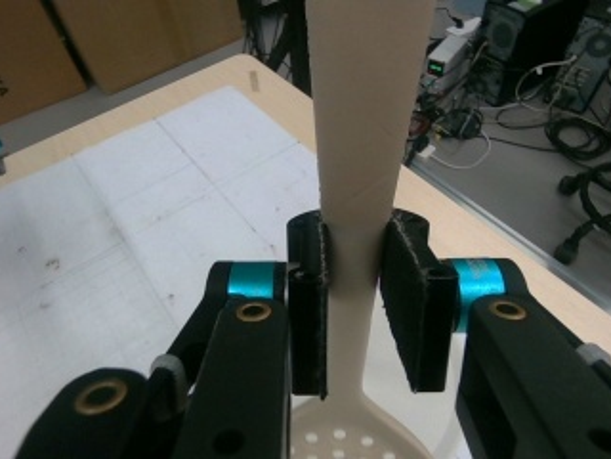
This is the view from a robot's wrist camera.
Prompt: From this vantage point, how far off is the point at x=547, y=100, in m?
Response: ~1.533 m

Prompt: Find the distance between the point at x=571, y=85 and the camera. Report lengths in m.
Response: ~1.412 m

Prompt: Seen from the camera, which is farther off, the point at x=218, y=81 or the point at x=188, y=222?
Response: the point at x=218, y=81

Prompt: What's the depth of the point at x=505, y=373 in this frame, in m?
Response: ~0.056 m

Prompt: Please identify which of the point at x=251, y=136 and the point at x=453, y=69 is nearest the camera.
Response: the point at x=251, y=136

